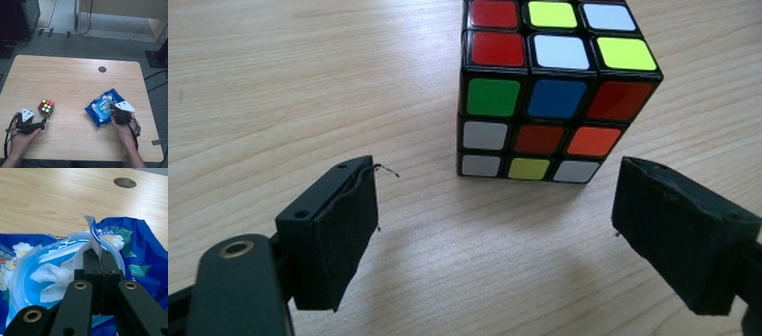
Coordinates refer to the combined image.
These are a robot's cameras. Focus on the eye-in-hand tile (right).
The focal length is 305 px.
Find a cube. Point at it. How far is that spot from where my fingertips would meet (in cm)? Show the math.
Where the fingertips would meet: at (490, 187), depth ~ 11.4 cm
Cube: at (553, 89), depth ~ 7.8 cm
Ahead = object depth - fingertip depth = 7.8 - 11.4 = -3.6 cm
Right of the fingertips ~ 1.3 cm
Down from the fingertips ~ -2.7 cm
Distance = sqrt(ahead**2 + right**2 + down**2) = sqrt((-3.6)**2 + 1.3**2 + (-2.7)**2) = 4.7 cm
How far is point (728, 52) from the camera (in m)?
0.18
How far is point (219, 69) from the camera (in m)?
0.16
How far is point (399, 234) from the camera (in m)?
0.12
